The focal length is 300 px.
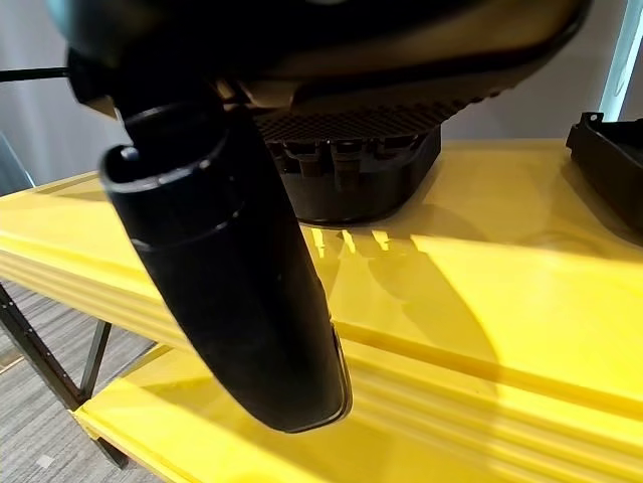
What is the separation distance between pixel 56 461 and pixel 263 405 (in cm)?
100.0

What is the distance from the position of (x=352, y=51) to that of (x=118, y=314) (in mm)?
247

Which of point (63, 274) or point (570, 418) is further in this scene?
point (63, 274)

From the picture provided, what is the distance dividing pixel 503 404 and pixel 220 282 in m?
0.109

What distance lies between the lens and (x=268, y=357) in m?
0.075

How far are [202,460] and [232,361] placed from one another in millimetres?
514

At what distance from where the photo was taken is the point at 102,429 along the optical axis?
55.8 centimetres

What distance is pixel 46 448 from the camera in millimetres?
743

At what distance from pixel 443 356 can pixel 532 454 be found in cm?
4.4

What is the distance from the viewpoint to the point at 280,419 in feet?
0.277

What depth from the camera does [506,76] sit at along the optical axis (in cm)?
5.2

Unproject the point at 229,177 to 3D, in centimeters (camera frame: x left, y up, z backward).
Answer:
(1.7, 1.4, -5.9)

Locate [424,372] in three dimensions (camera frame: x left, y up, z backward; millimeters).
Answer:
(-42, -50, -121)

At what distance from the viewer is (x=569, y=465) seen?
10.5 cm

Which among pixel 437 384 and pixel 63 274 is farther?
pixel 63 274

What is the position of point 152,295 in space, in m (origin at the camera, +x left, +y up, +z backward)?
(0.108, -0.030, -0.195)

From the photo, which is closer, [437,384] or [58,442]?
[437,384]

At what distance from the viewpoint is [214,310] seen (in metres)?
0.068

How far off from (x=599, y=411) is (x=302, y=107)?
13.5 centimetres

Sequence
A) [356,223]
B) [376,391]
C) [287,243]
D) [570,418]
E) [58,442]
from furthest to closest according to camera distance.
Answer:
[58,442]
[356,223]
[376,391]
[570,418]
[287,243]

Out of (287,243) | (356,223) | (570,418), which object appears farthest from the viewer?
(356,223)

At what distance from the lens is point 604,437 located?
0.318ft

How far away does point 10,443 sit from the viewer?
0.758m
